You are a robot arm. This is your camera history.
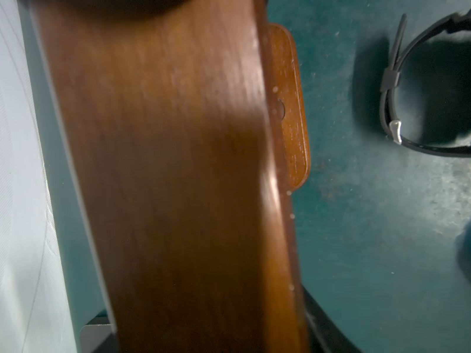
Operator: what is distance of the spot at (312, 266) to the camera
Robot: 19.0 centimetres
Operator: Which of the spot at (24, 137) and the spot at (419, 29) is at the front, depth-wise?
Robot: the spot at (419, 29)
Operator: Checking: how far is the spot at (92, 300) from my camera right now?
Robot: 34.2 centimetres
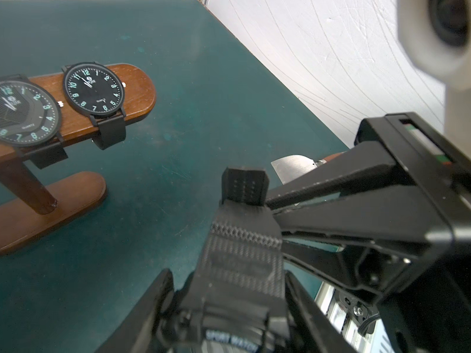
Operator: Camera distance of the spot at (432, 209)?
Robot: 7.3 centimetres
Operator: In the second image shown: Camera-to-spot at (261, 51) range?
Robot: 60.2 centimetres
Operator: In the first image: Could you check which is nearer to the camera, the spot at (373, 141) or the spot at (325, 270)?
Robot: the spot at (373, 141)
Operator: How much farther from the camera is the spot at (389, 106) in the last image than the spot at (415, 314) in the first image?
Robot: 32.4 centimetres
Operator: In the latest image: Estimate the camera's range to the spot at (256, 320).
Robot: 6.1 centimetres
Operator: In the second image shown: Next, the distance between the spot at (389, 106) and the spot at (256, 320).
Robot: 59.8 centimetres
